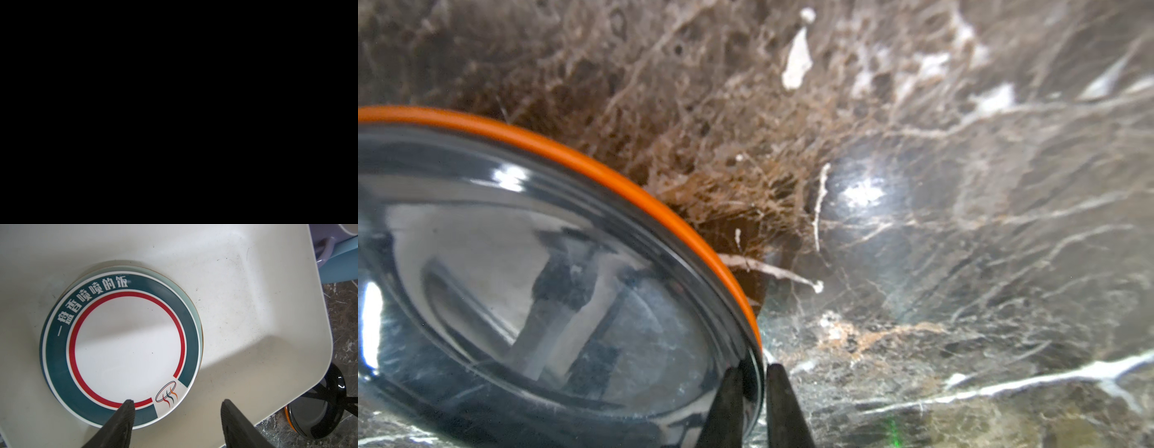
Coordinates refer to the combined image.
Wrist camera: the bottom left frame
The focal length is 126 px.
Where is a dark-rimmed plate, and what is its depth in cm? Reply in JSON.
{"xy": [124, 348], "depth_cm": 16.4}
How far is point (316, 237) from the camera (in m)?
0.178
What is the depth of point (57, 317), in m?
0.137
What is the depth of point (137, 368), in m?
0.168
